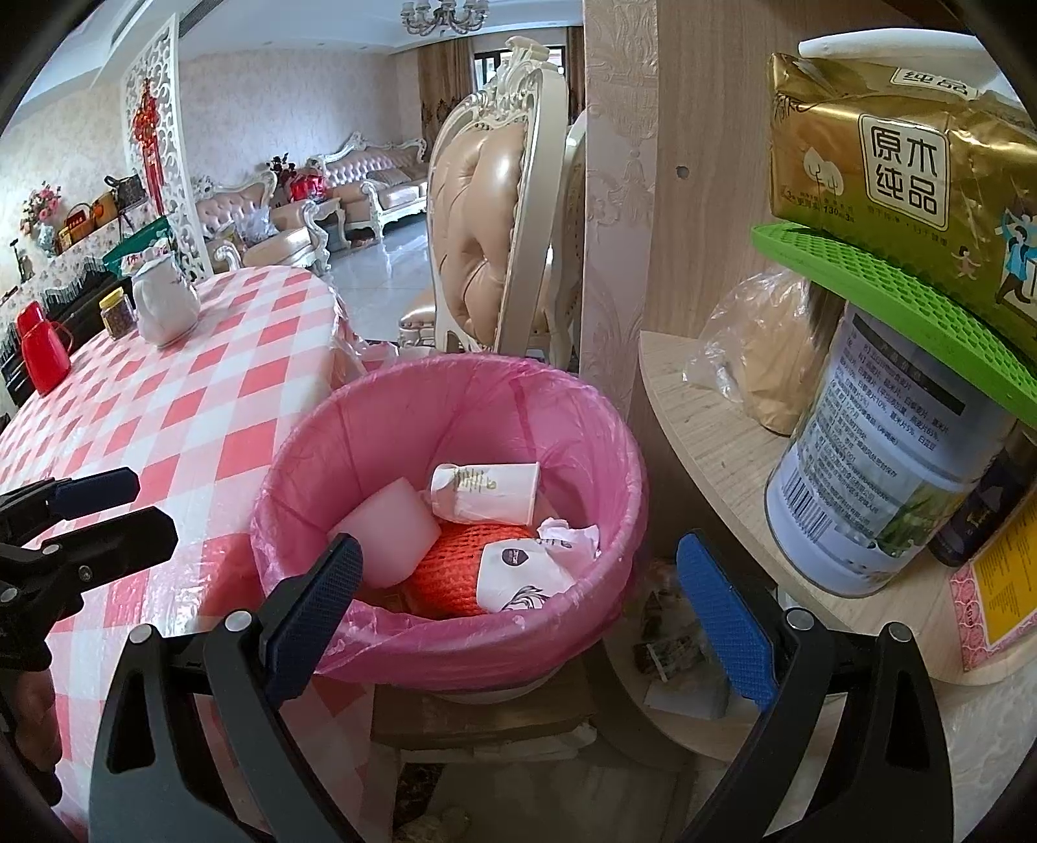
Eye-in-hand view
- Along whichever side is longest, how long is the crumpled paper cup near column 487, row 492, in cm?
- 8.7 centimetres
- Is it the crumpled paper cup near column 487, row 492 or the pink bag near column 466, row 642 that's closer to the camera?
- the pink bag
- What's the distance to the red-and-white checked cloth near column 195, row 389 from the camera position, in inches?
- 13.5 inches
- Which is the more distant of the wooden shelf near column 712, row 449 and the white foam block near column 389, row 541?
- the white foam block
